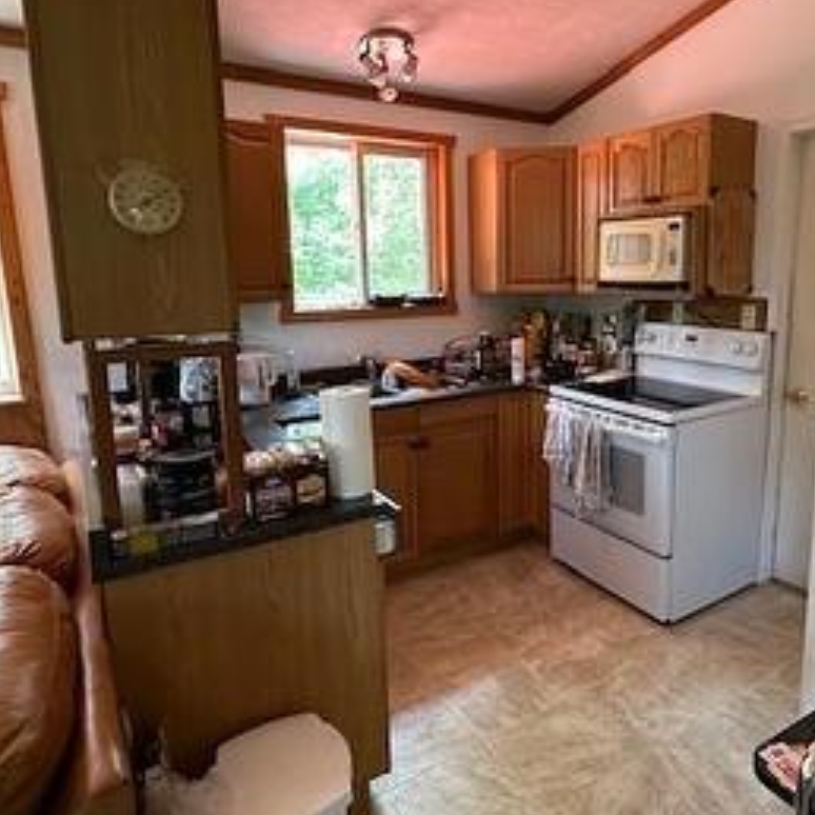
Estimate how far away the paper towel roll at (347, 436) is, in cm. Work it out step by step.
Edges: (344, 386), (351, 499)
Physical size ≈ 31.3 cm
Size in the image = √((351 − 344)² + (499 − 386)²) = 113 px
Focal length ≈ 630 px
Depth = focal length × physical size ÷ size in the image = 630 × 31.3 ÷ 113 = 174.5 cm
